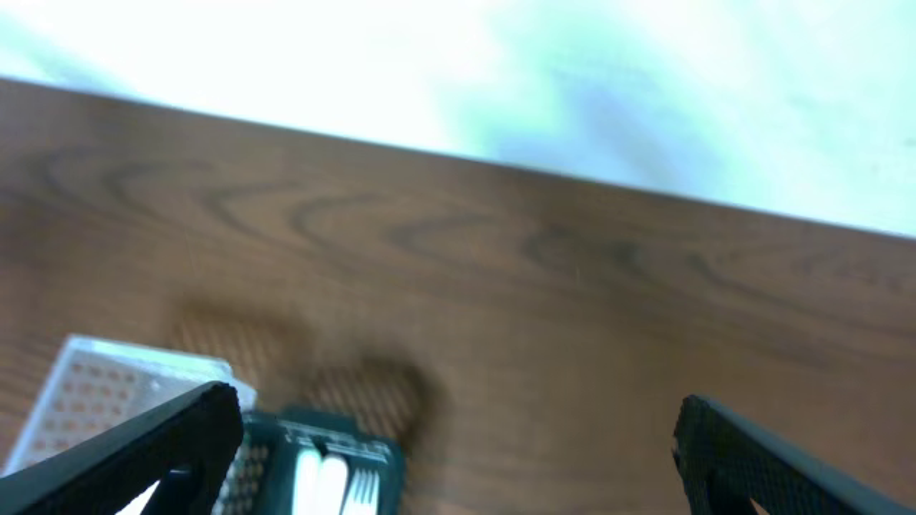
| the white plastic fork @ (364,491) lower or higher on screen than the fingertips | Lower. |
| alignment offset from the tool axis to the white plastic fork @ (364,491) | Left 0.074 m / down 0.261 m. |
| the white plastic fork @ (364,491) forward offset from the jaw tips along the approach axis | 0.191 m. |
